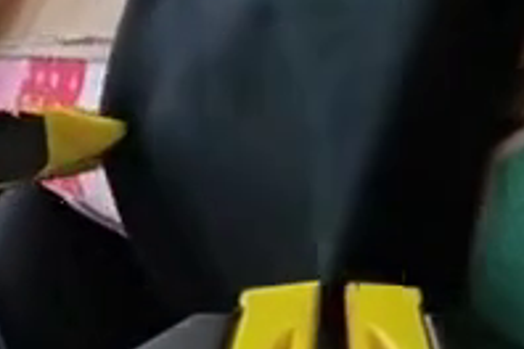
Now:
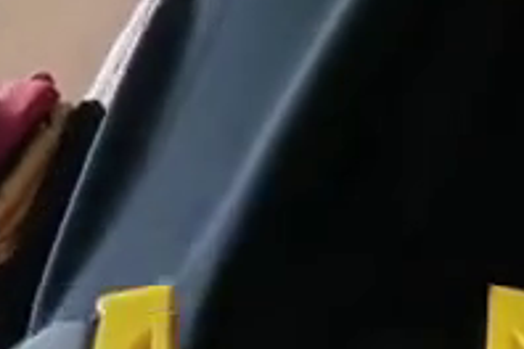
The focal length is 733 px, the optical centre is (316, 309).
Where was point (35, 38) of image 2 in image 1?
out of view
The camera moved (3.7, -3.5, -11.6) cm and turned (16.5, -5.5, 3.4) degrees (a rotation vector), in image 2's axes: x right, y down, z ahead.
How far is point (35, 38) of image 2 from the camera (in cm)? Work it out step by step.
Same point in image 1: out of view, so can't triangulate
Estimated depth ≈ 156.4 cm
